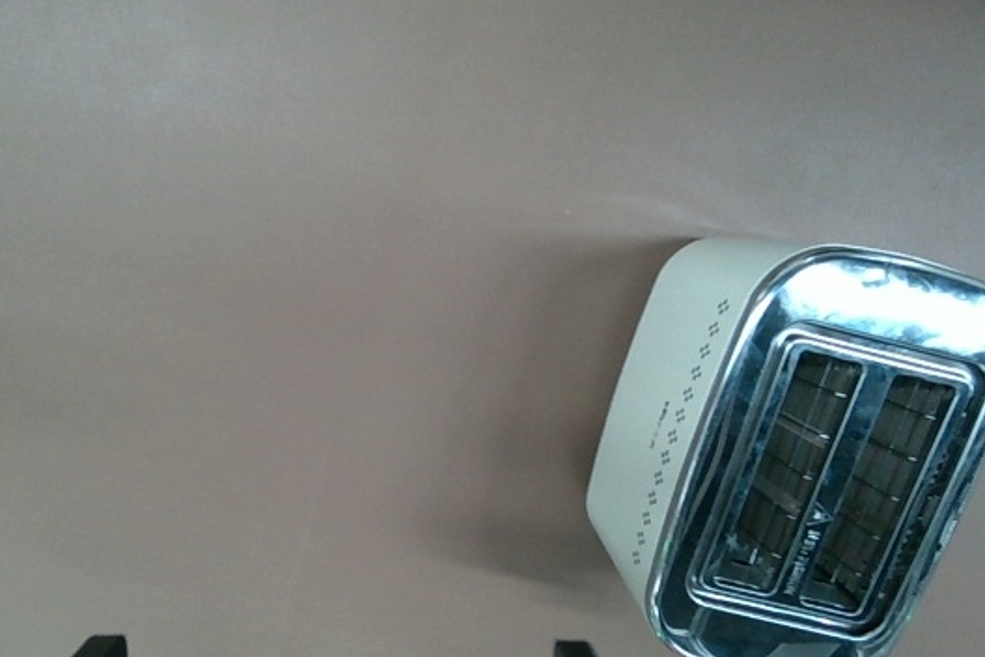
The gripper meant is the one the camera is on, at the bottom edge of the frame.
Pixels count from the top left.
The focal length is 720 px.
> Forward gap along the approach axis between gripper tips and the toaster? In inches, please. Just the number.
9.7
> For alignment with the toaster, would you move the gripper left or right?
right
